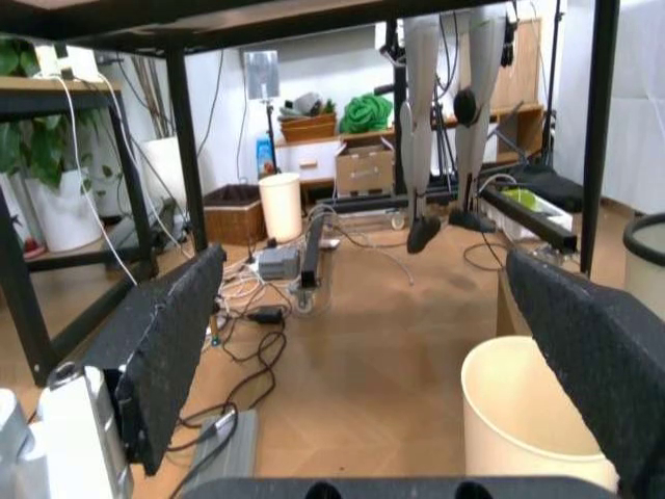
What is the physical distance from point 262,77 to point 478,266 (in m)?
1.442

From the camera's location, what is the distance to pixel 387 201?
1913 millimetres

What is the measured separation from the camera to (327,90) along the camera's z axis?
2.522 meters

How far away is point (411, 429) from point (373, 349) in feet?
0.947

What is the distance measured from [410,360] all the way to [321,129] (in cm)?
155.1

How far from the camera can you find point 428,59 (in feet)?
3.317

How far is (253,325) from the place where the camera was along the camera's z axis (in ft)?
4.212

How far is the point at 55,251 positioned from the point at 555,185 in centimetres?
324.5

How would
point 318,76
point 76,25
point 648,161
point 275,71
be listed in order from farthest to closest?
point 318,76 > point 275,71 > point 648,161 > point 76,25

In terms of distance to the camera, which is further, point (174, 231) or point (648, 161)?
point (174, 231)

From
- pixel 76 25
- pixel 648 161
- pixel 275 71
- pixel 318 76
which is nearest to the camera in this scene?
pixel 76 25

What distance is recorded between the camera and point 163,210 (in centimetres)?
221.9

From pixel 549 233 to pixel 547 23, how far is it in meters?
1.400

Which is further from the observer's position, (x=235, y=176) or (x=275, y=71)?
(x=235, y=176)

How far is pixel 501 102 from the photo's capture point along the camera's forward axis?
2.241 metres

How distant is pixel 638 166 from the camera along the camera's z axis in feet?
5.075

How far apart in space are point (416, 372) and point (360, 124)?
5.065 feet

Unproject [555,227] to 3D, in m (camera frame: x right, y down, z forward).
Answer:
(0.865, -0.069, 1.282)

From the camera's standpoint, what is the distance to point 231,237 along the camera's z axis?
202.8 cm

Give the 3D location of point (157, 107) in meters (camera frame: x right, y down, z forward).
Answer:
(-1.238, -0.774, 2.408)

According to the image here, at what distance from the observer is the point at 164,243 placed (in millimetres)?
2122

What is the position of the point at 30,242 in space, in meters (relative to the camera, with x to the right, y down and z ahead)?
(-2.136, -0.046, 2.384)

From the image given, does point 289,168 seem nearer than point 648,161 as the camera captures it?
No
